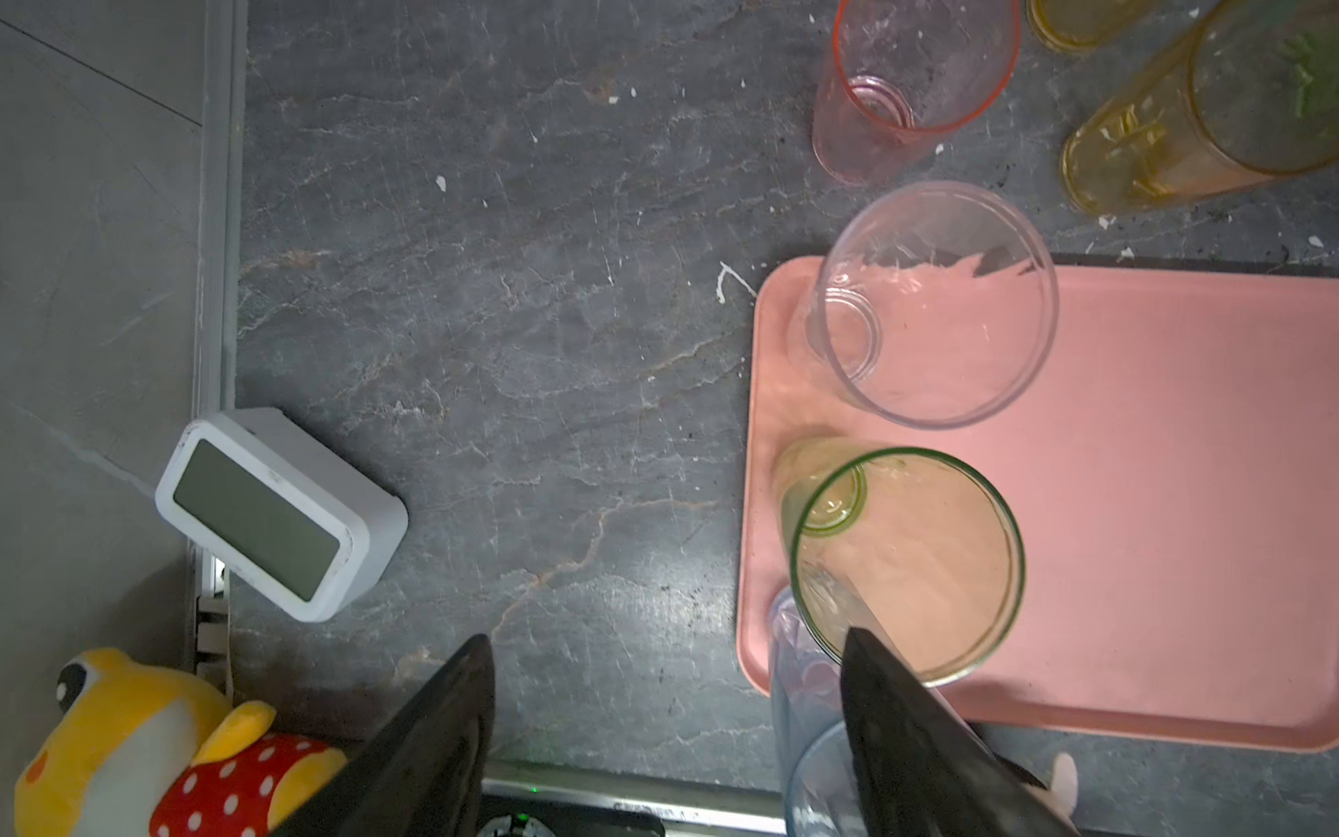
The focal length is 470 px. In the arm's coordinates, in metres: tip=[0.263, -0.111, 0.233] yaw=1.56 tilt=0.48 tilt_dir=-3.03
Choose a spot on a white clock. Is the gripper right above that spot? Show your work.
White clock: pixel (280, 511)
Where the gripper would land: (685, 483)
Gap right in the image ≈ -0.249 m
Gap up in the image ≈ -0.011 m
Image right, in the arm's axes = (cos(yaw), sin(yaw)) = (cos(1.56), sin(1.56)) = (0.011, 1.000)
Image up, in the arm's axes = (-sin(yaw), cos(yaw)) = (-1.000, 0.011)
Move = gap right × image right + gap up × image up = -0.249 × (0.011, 1.000) + (-0.011) × (-1.000, 0.011) = (0.008, -0.249) m
New position = tip + move = (0.263, -0.111) + (0.008, -0.249) = (0.271, -0.360) m
Length of the move = √(0.008² + (-0.249)²) = 0.249 m
Lined up (within 0.02 m)? 0.249 ≥ 0.02, so no
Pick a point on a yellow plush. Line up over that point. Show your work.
Yellow plush: pixel (131, 747)
Where the gripper would land: (685, 483)
Gap right in the image ≈ -0.329 m
Gap up in the image ≈ -0.139 m
Image right, in the arm's axes = (cos(yaw), sin(yaw)) = (cos(1.56), sin(1.56)) = (0.011, 1.000)
Image up, in the arm's axes = (-sin(yaw), cos(yaw)) = (-1.000, 0.011)
Move = gap right × image right + gap up × image up = -0.329 × (0.011, 1.000) + (-0.139) × (-1.000, 0.011) = (0.135, -0.331) m
New position = tip + move = (0.263, -0.111) + (0.135, -0.331) = (0.398, -0.442) m
Length of the move = √(0.135² + (-0.331)²) = 0.357 m
Lined up already (within 0.02 m)? 0.357 ≥ 0.02, so no
